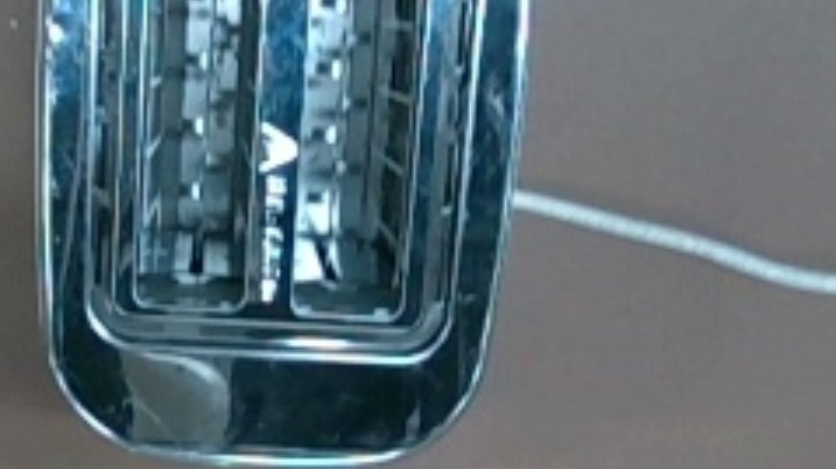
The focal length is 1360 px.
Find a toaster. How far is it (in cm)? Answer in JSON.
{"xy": [281, 71], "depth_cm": 42.7}
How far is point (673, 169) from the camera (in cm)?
61.7
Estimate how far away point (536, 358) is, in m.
0.64
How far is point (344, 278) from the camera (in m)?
0.52
